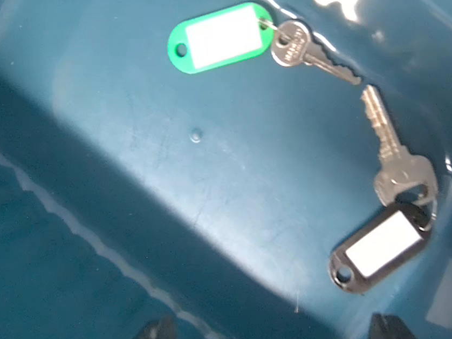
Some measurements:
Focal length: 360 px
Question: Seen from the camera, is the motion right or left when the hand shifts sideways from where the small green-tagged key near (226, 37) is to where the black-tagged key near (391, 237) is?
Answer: right

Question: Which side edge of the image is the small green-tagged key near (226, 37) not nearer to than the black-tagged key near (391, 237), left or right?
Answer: right

